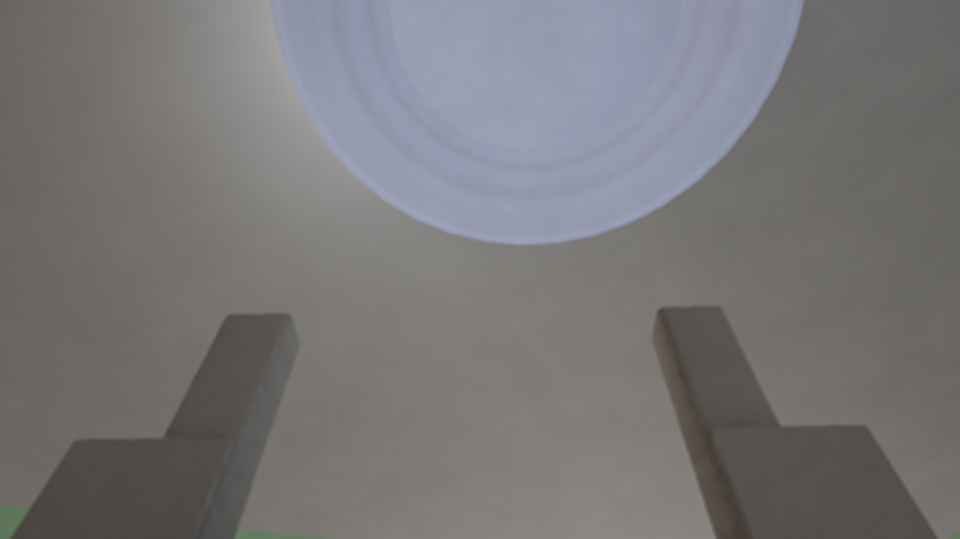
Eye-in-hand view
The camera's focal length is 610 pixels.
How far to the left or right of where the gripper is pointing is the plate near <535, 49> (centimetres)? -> 2.9 cm right
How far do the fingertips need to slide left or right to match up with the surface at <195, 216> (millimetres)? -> 183 mm left
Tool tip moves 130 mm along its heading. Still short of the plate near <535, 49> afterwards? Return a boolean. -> True
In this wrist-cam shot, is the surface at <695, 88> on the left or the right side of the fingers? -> Right
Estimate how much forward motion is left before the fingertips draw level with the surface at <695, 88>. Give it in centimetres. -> 24.3 cm
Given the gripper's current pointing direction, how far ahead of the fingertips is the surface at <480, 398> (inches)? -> 10.2 in
